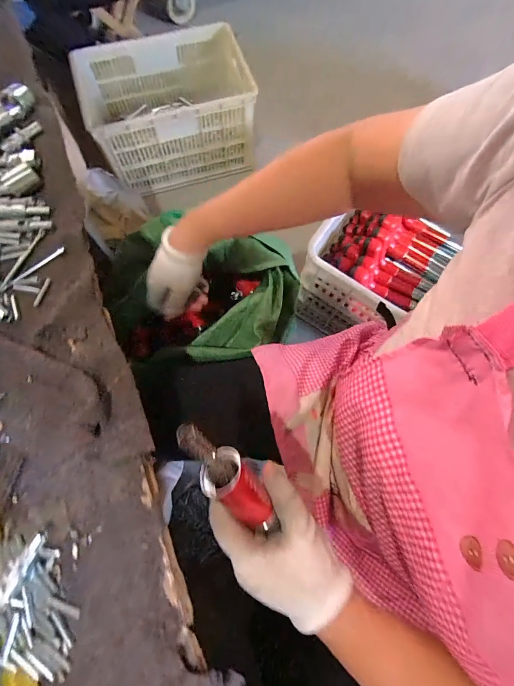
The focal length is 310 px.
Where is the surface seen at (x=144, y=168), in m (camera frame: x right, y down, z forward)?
(-0.360, -0.560, 0.982)

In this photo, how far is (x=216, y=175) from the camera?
110.2 cm

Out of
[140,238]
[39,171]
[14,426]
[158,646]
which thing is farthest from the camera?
[140,238]

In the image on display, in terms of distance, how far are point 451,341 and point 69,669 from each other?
1.202ft

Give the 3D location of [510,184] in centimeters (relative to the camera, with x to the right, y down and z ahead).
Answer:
(14.5, -9.1, 18.0)

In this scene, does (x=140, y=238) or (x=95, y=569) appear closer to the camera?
(x=95, y=569)

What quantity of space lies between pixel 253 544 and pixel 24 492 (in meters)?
0.208

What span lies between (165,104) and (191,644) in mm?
1405

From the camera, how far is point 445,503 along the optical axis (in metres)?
0.201

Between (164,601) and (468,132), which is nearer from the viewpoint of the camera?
(468,132)

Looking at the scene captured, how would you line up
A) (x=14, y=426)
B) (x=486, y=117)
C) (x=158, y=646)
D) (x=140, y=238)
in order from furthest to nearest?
1. (x=140, y=238)
2. (x=14, y=426)
3. (x=158, y=646)
4. (x=486, y=117)

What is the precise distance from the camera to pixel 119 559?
10.35 inches

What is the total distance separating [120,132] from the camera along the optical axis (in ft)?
2.774

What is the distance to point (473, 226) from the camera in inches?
8.29

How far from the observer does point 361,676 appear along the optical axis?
0.741 feet

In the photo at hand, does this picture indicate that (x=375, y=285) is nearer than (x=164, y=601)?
No

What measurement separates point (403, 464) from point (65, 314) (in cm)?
33.5

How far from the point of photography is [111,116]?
1088 mm

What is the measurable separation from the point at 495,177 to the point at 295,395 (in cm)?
31.0

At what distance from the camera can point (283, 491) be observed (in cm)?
23.5

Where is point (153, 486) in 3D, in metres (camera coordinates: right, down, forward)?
(-0.094, 0.130, 0.285)

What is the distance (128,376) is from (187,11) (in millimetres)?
1852

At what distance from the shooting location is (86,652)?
247 millimetres
